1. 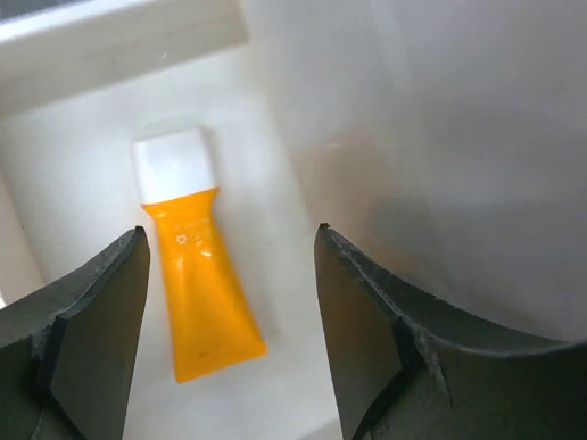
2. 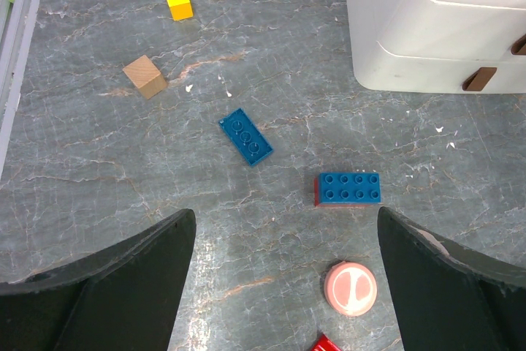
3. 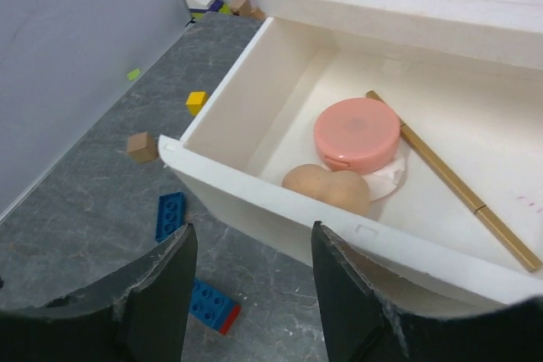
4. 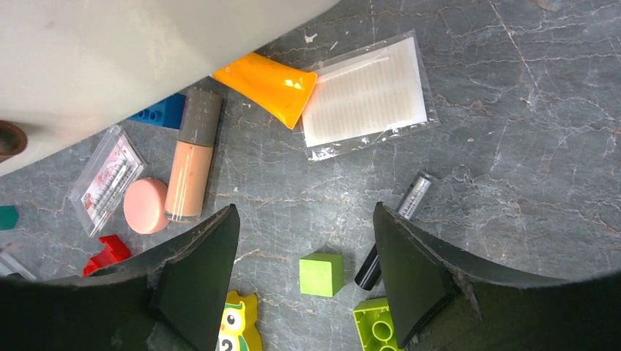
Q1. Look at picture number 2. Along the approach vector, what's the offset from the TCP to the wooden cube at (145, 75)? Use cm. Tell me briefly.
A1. The wooden cube at (145, 75) is 22.2 centimeters ahead.

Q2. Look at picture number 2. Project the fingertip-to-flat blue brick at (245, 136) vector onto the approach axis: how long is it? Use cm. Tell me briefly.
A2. About 18.3 centimeters along the axis.

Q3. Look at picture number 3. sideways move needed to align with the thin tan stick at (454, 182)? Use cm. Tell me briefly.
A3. 11.8 centimeters right.

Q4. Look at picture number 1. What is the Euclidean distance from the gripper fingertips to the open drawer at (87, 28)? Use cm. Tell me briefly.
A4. My estimate: 8.2 centimeters.

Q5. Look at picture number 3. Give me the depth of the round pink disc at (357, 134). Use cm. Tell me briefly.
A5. The depth is 22.9 centimeters.

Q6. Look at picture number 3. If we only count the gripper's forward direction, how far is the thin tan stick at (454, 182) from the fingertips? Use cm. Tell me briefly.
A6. It's 5.8 centimeters.

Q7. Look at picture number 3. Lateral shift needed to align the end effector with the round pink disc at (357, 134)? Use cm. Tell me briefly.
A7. 6.5 centimeters right.

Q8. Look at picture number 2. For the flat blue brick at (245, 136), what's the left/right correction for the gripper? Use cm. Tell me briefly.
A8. Close to 4.7 centimeters left.

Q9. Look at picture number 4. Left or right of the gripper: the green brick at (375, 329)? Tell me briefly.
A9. Confirmed: right.

